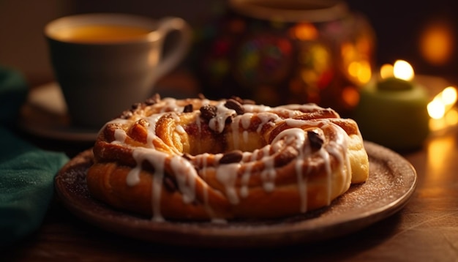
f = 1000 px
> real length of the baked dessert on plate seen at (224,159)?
My estimate is 16.3 centimeters.
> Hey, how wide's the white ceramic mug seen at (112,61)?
I'd put it at 8.0 centimeters.
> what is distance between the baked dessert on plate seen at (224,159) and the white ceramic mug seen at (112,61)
Around 23.1 centimeters, point to point.
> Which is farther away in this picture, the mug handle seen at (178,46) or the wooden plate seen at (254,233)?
It would be the mug handle.
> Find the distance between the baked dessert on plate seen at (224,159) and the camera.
57.5 centimeters or so.
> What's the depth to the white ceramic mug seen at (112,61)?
Approximately 77.7 centimeters.
